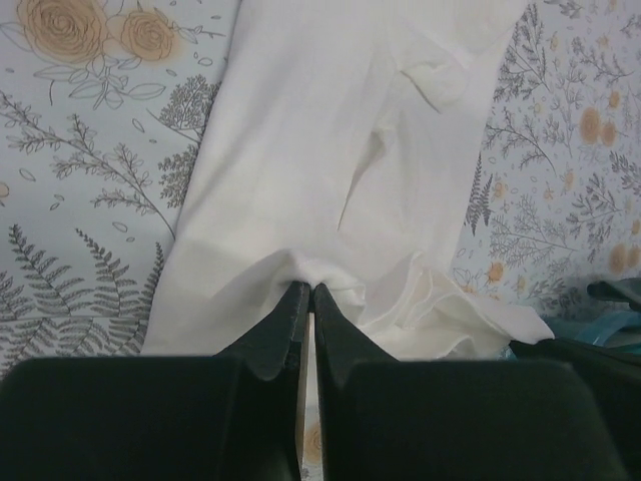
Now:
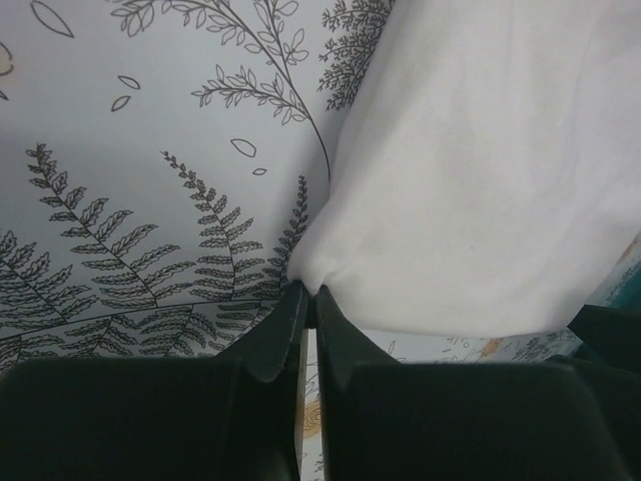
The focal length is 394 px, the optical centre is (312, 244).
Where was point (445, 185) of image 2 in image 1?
[250, 246]
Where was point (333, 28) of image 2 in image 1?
[165, 169]
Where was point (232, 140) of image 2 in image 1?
[113, 223]
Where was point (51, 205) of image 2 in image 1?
[16, 253]
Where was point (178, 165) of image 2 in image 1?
[83, 235]
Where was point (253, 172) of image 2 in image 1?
[127, 240]
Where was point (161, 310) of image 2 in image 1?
[73, 318]
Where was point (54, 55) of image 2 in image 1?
[26, 188]
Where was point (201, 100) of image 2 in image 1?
[95, 204]
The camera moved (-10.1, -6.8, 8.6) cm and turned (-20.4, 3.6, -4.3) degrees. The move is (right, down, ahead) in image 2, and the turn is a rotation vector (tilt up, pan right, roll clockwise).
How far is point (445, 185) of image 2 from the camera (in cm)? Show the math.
Same point in image 1: (250, 246)
Lens distortion: small
With the camera's turn undone = (250, 246) rotated by (20.4, -3.6, 4.3) degrees = (225, 93)
Disparity in x = 225 - 445 = -220 px
Pixels from centre = 225 - 312 = -87 px
Depth = (focal length * move right - pixels from centre * move ahead) / disparity = (394 * (-10.1) - (-87) * 8.6) / (-220) = (-3979.4 - (-748.2)) / (-220) = -3231.2 / (-220) = 14.7 cm
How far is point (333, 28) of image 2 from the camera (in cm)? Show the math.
Same point in image 1: (165, 169)
Lens distortion: small
With the camera's turn undone = (165, 169) rotated by (20.4, -3.6, 4.3) degrees = (123, -14)
Disparity in x = 123 - 333 = -210 px
Pixels from centre = 123 - 312 = -189 px
Depth = (focal length * move right - pixels from centre * move ahead) / disparity = (394 * (-10.1) - (-189) * 8.6) / (-210) = (-3979.4 - (-1625.4)) / (-210) = -2354 / (-210) = 11.2 cm
